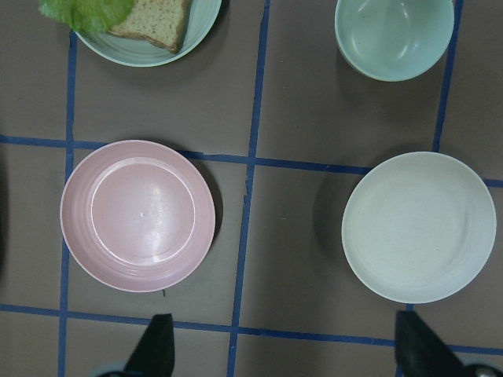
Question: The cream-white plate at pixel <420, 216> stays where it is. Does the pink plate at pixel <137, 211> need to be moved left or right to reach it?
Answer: right

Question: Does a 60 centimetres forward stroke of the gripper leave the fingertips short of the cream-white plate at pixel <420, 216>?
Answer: no

